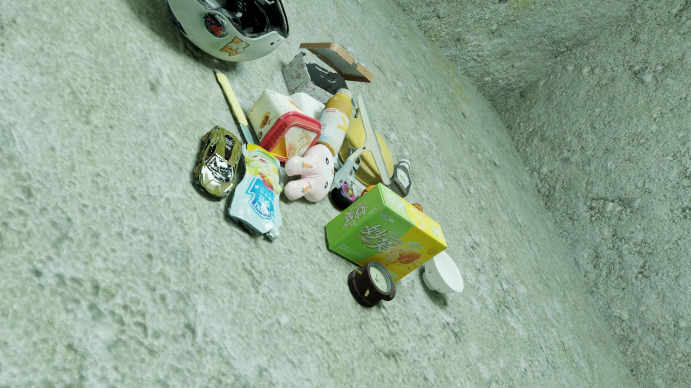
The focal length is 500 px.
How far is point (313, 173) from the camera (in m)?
0.982
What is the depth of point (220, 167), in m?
0.831
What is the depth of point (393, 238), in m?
0.995
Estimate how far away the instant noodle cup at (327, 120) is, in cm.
119.4
